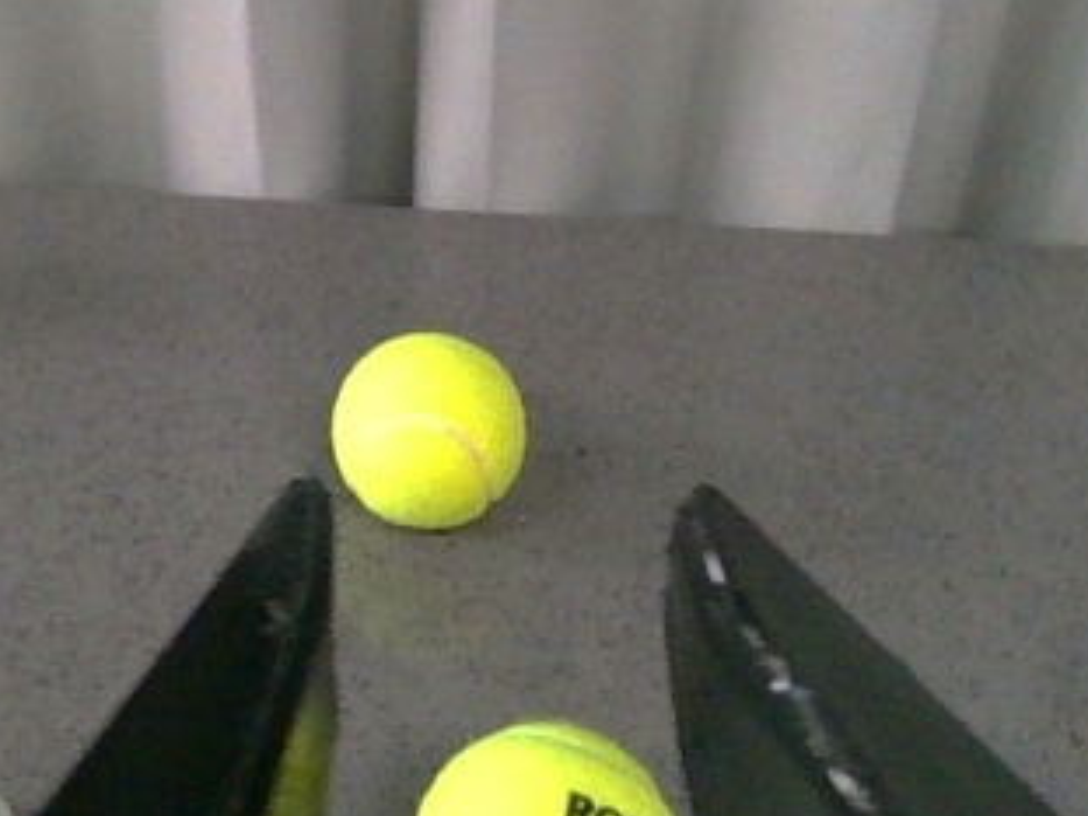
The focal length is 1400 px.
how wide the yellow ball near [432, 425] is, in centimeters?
Something like 6.5 cm.

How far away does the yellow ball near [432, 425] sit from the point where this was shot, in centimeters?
Close to 46.7 cm.

